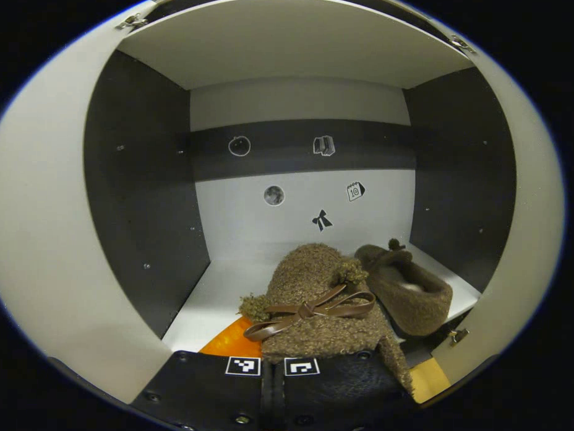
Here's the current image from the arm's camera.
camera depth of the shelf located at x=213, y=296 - 29.2 cm.
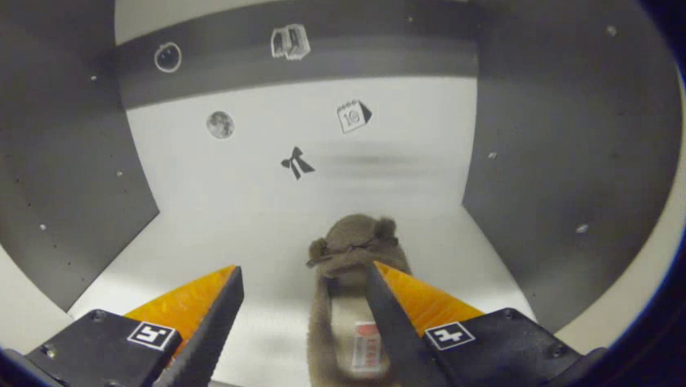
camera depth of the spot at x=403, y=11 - 23.9 cm.
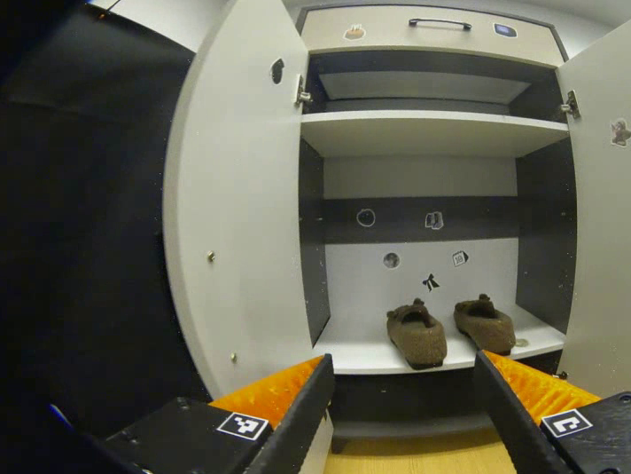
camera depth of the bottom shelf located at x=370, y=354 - 49.2 cm.
